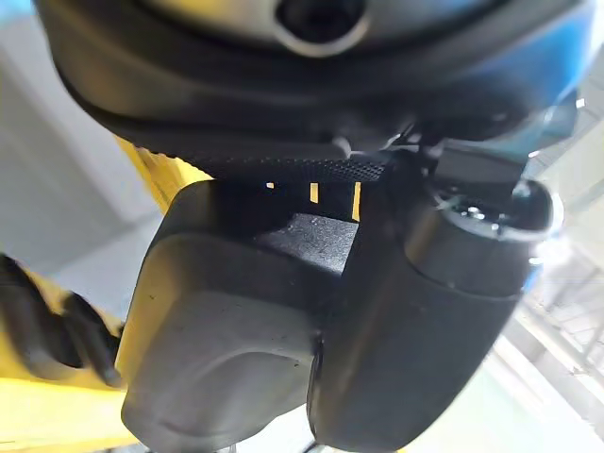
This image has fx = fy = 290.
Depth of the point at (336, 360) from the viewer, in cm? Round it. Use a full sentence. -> The camera is separated from the point at (336, 360) by 8 cm.
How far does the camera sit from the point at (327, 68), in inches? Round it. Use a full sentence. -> From where the picture was taken, the point at (327, 68) is about 2 in away.
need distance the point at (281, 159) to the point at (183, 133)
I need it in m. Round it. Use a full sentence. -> The real-world distance between the point at (281, 159) and the point at (183, 133) is approximately 0.02 m.
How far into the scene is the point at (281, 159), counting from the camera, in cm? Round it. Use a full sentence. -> Along the camera's viewing axis, the point at (281, 159) is 6 cm out.
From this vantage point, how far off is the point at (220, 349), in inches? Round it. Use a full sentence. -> Seen from the camera, the point at (220, 349) lies at a depth of 4 in.
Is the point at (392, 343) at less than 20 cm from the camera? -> yes
